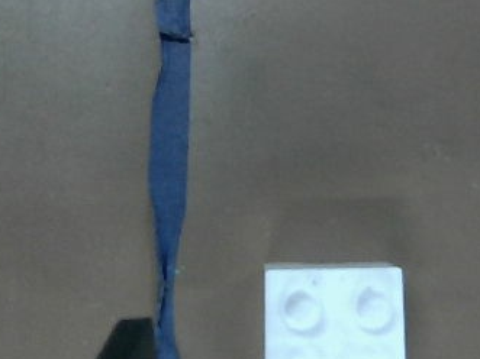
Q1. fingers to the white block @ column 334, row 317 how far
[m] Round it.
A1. about 0.01 metres

